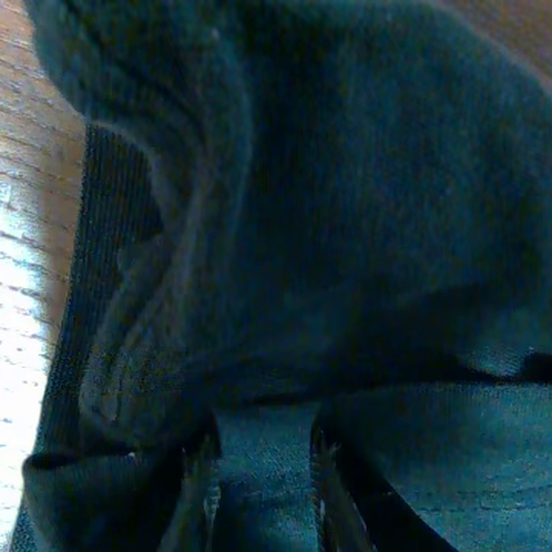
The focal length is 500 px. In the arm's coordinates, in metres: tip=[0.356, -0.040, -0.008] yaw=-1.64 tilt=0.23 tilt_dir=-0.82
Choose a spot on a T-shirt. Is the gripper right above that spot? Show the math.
T-shirt: pixel (428, 275)
Spot straight below the gripper: (258, 453)
Error right in the image ~ 0.032 m
Error up in the image ~ 0.034 m
Image right, in the arm's axes = (cos(yaw), sin(yaw)) = (cos(-1.64), sin(-1.64)) = (-0.069, -0.998)
Image up, in the arm's axes = (-sin(yaw), cos(yaw)) = (0.998, -0.069)
Move = error right * image right + error up * image up = 0.032 * (-0.069, -0.998) + 0.034 * (0.998, -0.069) = (0.032, -0.034) m
Target = tip + move = (0.356, -0.040) + (0.032, -0.034) = (0.388, -0.074) m
Length of the move = sqrt(0.032**2 + (-0.034)**2) = 0.047 m
Lined up (within 0.02 m)? 0.047 >= 0.02, so no
